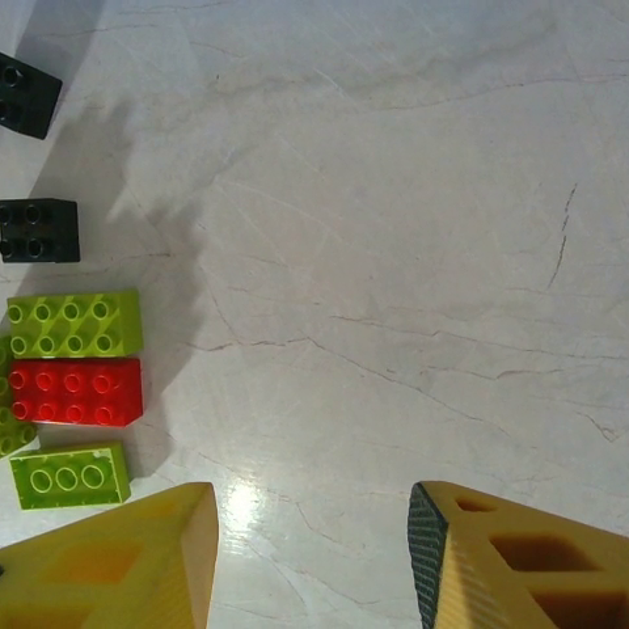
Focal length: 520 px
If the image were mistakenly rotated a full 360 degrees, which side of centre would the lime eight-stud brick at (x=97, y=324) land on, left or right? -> left
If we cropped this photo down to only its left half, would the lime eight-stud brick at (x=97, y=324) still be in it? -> yes
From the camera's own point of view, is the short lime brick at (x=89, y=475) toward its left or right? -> left
